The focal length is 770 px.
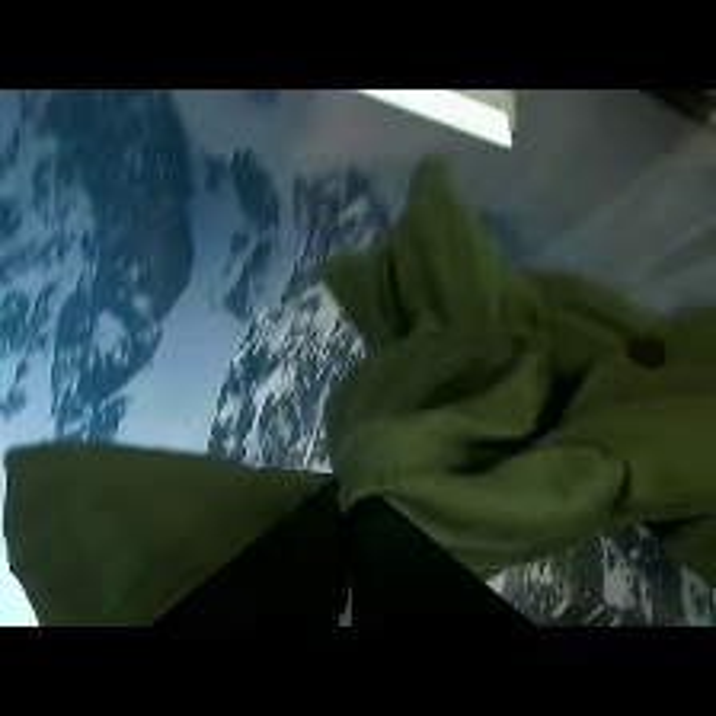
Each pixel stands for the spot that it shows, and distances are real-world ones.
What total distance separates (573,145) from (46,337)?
62.7 cm

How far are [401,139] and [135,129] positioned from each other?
253 mm

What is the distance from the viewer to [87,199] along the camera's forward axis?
514mm

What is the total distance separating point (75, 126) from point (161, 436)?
22.7 centimetres

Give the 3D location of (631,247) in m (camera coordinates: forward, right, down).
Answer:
(0.848, 0.328, -0.137)

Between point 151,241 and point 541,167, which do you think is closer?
point 151,241

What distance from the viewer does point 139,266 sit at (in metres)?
0.515

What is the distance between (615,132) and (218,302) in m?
0.600

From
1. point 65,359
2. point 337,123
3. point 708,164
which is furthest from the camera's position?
point 708,164

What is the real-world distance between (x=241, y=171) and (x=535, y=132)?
0.377 meters

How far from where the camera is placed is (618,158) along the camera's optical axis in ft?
2.925

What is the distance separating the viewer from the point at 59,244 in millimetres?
491

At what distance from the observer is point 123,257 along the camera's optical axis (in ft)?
1.678

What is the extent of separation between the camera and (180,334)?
0.514 m

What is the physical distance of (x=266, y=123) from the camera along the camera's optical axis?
62.2 cm

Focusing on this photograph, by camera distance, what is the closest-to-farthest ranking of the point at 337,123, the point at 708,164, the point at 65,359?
the point at 65,359
the point at 337,123
the point at 708,164

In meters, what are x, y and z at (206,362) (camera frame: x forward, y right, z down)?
(0.517, -0.087, -0.006)

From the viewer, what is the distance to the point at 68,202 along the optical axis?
505mm

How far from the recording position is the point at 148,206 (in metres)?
0.536

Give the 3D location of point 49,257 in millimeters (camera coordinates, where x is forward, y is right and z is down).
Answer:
(484, -180, -72)

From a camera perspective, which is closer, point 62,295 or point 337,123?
point 62,295

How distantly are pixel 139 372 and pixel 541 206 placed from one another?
47.6 cm

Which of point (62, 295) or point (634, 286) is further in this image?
point (634, 286)
